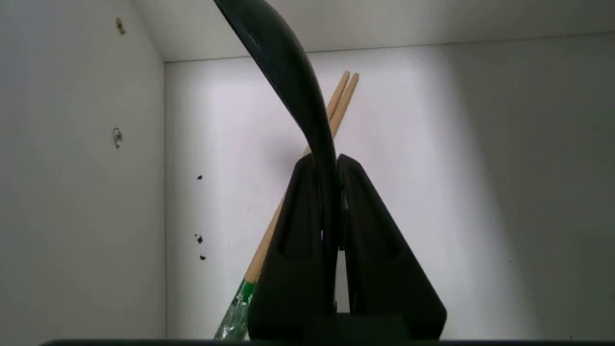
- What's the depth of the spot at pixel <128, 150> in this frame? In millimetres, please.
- 156 mm
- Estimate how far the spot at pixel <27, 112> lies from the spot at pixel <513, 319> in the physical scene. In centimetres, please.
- 25.4 cm
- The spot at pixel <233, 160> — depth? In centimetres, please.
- 21.1 cm
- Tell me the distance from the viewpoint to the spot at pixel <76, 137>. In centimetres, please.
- 11.4 cm
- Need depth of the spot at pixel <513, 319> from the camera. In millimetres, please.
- 187 mm
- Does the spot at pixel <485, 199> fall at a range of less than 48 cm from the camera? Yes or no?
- yes
